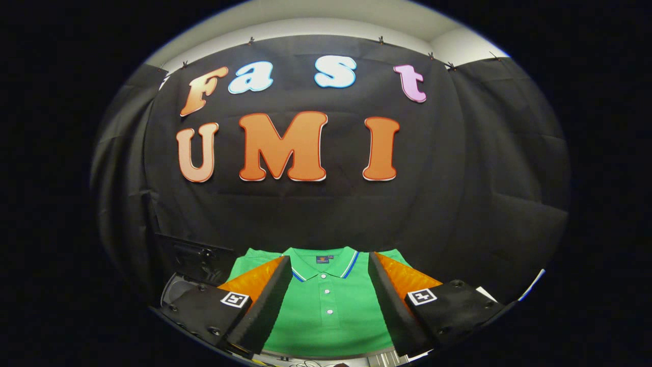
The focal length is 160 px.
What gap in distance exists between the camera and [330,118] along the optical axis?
0.650 meters

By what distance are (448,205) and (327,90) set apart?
3.184 ft

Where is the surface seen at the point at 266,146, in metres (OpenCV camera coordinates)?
(-0.274, -0.196, 0.642)

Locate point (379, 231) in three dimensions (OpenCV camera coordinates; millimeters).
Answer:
(252, 264, 789)

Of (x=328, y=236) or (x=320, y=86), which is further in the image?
(x=328, y=236)

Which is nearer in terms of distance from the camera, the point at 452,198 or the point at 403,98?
the point at 403,98

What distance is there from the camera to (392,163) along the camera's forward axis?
2.360ft

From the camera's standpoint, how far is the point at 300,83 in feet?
1.974

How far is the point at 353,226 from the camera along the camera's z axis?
768mm

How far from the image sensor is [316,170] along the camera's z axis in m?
0.689

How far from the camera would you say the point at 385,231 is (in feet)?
2.604

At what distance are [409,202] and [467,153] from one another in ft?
1.733

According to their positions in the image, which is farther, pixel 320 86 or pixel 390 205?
pixel 390 205

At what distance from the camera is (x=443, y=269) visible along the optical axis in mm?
777

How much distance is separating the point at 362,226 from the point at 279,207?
1.327 ft

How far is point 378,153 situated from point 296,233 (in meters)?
0.573

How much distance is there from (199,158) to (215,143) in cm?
13.0

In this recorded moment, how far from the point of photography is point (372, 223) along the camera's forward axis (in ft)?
2.540

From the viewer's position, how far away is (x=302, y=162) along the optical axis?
0.676 metres

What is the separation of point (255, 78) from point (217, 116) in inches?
11.24

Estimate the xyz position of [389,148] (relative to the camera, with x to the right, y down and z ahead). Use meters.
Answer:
(0.269, -0.198, 0.703)
